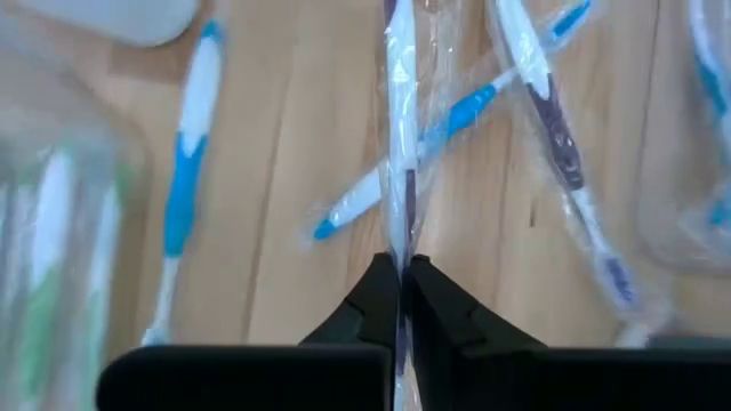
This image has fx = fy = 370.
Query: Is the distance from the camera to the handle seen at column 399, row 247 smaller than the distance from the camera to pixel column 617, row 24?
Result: Yes.
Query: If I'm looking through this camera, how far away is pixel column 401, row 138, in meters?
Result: 0.116 meters.
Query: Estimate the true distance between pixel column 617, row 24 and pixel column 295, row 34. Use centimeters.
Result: 17.7 centimeters.
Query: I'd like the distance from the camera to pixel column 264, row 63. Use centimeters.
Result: 19.2 centimeters.
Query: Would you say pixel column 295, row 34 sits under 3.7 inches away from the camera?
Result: No.
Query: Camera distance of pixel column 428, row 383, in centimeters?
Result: 7.7 centimeters.
